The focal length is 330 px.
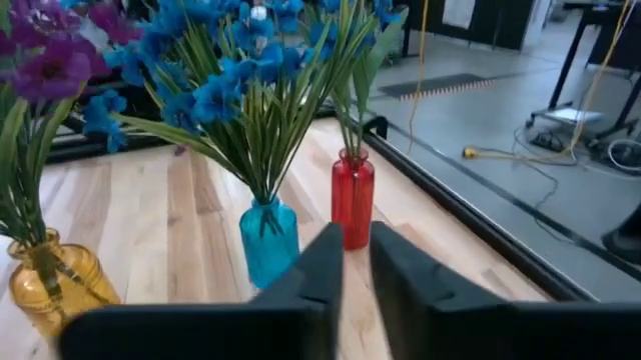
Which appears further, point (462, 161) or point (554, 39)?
point (554, 39)

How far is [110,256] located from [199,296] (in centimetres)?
15.3

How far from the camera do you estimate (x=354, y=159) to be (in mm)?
380

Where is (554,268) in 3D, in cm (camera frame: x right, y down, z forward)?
(27.5, 10.3, 38.4)

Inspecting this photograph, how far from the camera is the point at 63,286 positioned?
0.283 m

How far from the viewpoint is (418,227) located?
18.52 inches

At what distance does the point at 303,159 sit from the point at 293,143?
0.340 metres

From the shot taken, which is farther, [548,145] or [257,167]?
[548,145]

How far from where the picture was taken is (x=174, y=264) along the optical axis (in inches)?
16.18

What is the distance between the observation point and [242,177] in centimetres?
32.2

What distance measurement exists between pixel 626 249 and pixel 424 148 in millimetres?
1420

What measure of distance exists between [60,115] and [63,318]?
0.190 metres

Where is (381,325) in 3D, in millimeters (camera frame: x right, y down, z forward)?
(59, 150, 338)

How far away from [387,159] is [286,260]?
346 millimetres

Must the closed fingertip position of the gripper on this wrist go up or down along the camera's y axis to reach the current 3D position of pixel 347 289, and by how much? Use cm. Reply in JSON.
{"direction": "down", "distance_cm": 10.6}

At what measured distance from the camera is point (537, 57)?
5.045 meters

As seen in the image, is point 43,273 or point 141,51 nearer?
point 141,51

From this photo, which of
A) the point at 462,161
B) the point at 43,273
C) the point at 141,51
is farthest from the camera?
the point at 462,161

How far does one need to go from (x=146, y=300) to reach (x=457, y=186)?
2.126m

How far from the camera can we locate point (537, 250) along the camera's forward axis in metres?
1.653

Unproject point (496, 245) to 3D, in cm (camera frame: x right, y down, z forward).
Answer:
(22.8, 8.3, 42.8)

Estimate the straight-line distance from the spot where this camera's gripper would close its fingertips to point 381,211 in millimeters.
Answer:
404

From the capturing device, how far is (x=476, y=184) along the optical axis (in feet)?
7.243

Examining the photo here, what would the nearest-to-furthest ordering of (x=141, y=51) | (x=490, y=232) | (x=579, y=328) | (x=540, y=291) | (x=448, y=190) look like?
(x=579, y=328), (x=141, y=51), (x=540, y=291), (x=490, y=232), (x=448, y=190)

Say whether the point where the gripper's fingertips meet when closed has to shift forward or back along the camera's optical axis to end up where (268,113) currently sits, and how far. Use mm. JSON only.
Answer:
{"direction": "forward", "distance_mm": 170}

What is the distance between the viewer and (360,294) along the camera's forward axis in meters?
0.371

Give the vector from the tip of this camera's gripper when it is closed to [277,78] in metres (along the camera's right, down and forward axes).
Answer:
(-0.047, -0.100, 0.142)
